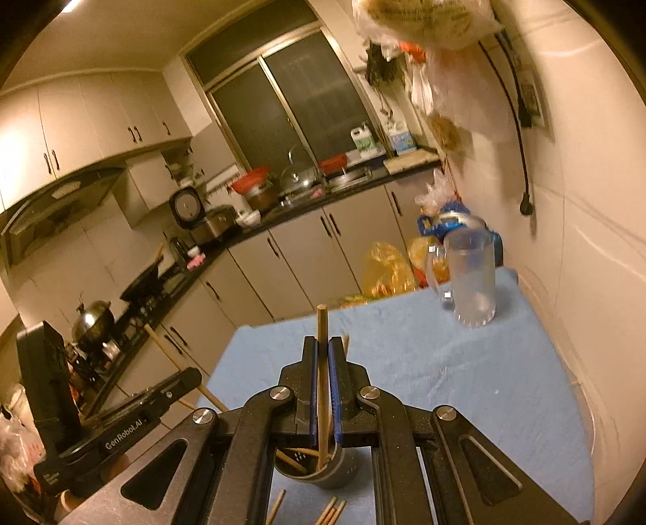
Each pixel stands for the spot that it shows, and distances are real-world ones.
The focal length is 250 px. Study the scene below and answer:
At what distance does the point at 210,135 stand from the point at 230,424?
218.7cm

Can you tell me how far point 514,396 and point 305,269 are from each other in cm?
143.9

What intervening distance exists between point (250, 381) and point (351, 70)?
1.933 m

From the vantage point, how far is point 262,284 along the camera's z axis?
173.2 cm

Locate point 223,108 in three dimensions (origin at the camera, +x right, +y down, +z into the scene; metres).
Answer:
(-0.799, -1.425, 1.599)

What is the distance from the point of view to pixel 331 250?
4.905 ft

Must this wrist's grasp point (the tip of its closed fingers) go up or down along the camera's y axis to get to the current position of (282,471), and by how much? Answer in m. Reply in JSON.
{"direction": "down", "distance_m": 0.167}

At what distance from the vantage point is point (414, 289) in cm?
63.8

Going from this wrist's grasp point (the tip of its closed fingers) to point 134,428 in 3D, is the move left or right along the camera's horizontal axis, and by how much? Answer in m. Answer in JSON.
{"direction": "left", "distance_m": 0.110}

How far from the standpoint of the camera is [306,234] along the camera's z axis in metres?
1.460

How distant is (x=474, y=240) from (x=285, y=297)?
60.79 inches

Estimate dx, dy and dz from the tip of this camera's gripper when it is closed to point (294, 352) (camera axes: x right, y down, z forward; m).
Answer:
(-0.052, 0.119, 0.380)

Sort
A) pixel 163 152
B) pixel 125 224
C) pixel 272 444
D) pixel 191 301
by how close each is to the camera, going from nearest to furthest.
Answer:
pixel 272 444 → pixel 191 301 → pixel 125 224 → pixel 163 152

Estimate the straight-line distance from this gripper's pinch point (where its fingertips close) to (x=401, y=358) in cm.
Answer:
30.5

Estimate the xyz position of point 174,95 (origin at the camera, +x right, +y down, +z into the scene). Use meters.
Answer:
(-1.266, -1.608, 1.449)

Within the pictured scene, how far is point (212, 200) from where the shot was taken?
6.502 feet

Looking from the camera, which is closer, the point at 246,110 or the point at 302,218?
the point at 302,218

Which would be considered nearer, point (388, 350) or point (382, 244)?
point (388, 350)

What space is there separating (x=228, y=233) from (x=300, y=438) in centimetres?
172.6

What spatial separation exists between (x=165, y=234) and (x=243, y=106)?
3.957 ft

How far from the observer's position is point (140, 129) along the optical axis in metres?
1.142

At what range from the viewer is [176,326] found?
1.076 meters

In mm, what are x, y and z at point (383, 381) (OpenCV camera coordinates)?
(103, 162, 362)

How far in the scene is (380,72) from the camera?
1.068 m

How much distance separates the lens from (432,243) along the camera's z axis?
751 millimetres

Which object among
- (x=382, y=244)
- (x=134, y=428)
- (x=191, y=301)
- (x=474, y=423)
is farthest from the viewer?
(x=191, y=301)
